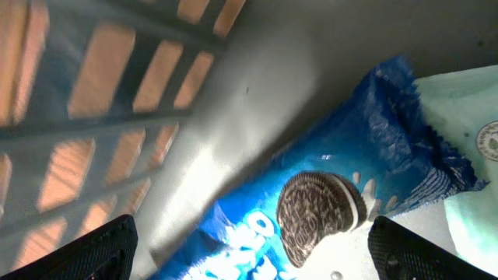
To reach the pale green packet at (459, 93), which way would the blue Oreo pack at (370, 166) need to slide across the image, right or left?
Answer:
Right.
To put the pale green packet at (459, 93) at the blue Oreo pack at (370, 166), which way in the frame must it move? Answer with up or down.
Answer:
Down.
